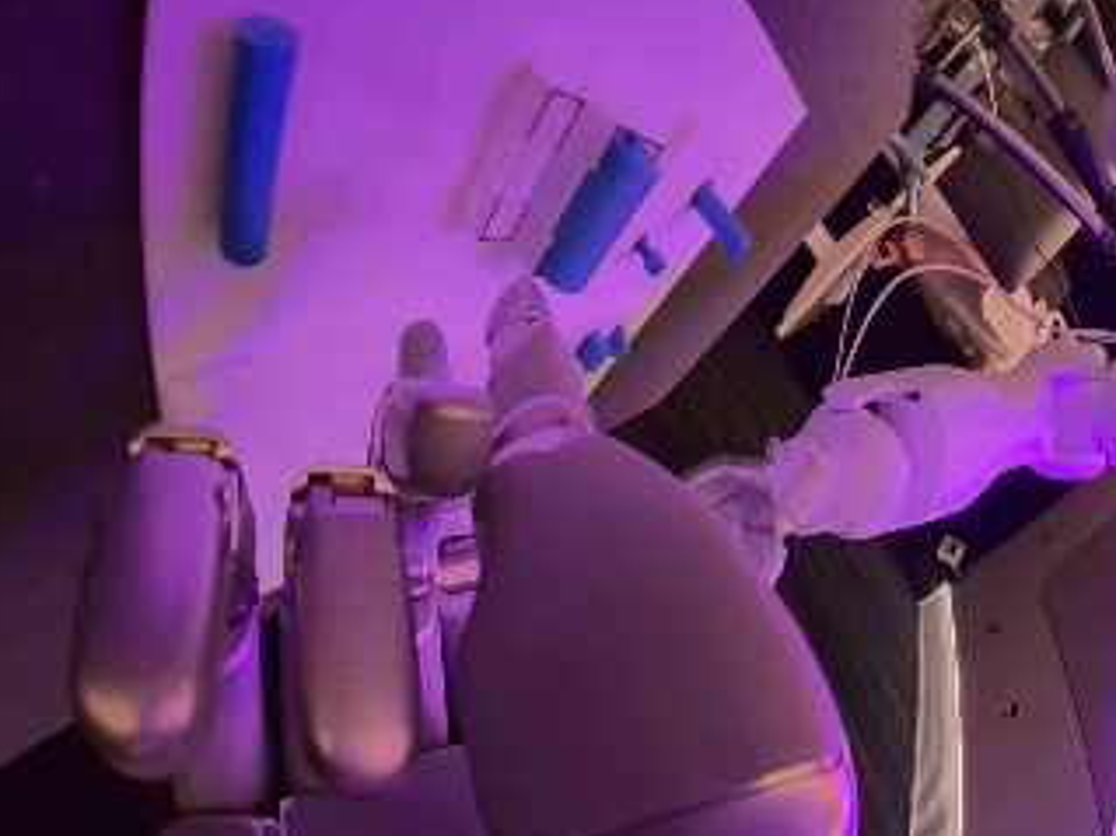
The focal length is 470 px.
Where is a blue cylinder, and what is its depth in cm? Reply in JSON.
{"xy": [267, 54], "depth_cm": 7.2}
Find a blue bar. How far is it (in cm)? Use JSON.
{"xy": [708, 204], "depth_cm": 25.2}
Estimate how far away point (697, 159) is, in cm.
23.3
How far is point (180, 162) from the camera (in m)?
0.09
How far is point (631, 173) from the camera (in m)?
0.16
